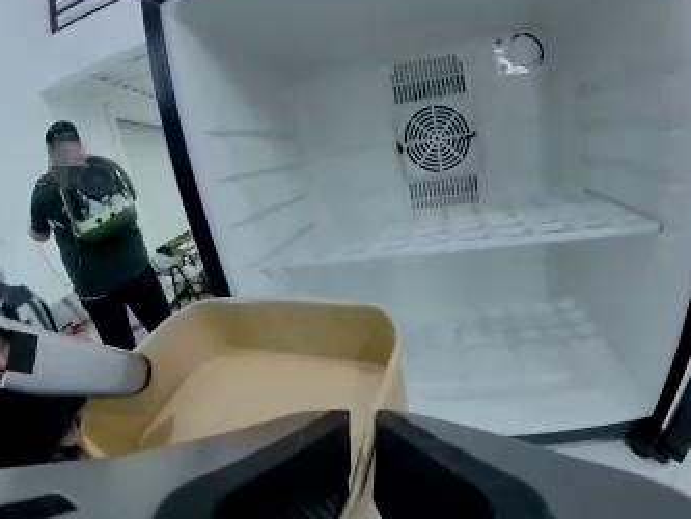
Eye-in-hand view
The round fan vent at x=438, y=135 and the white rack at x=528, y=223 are 15.8 centimeters apart.
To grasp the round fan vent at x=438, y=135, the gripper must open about 8.1 centimeters.
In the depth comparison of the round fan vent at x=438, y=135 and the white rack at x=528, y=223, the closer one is the white rack.
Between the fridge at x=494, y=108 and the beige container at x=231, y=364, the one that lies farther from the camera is the fridge.
